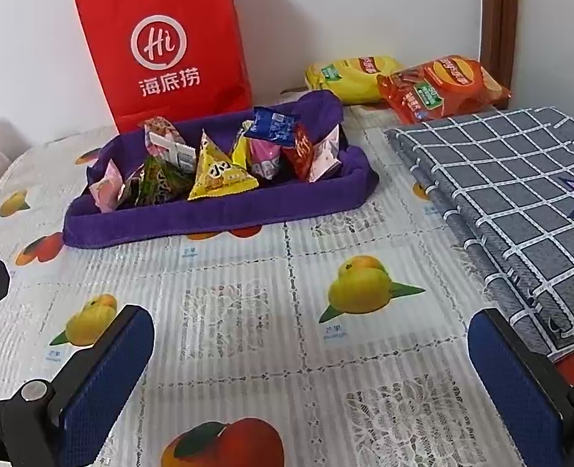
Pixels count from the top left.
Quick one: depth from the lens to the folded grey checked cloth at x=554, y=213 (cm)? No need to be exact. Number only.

29

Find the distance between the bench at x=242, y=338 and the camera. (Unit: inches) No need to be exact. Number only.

11

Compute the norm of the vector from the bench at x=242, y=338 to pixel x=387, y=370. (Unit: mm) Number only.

110

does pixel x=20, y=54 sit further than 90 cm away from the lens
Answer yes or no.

no

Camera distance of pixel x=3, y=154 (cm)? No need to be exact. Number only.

64

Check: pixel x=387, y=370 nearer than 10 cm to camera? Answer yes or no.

no

